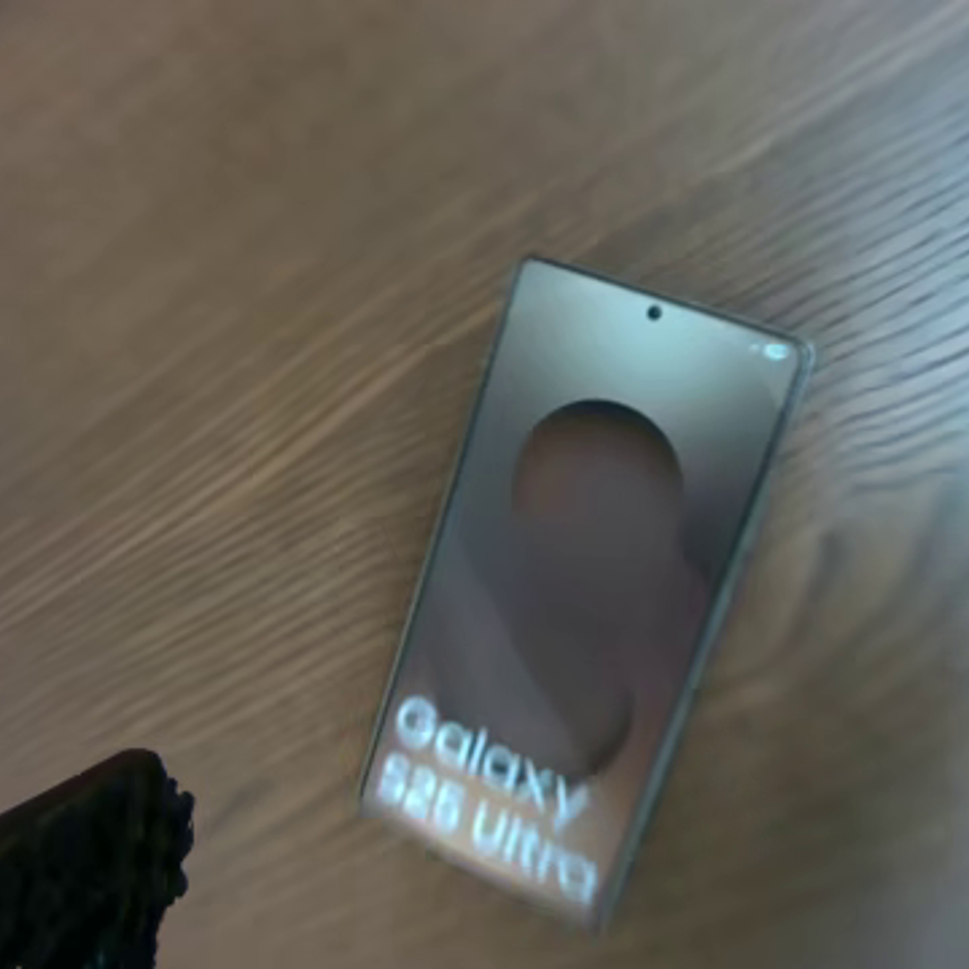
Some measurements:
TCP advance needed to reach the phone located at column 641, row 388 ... 0.134 meters
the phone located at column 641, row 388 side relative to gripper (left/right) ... right
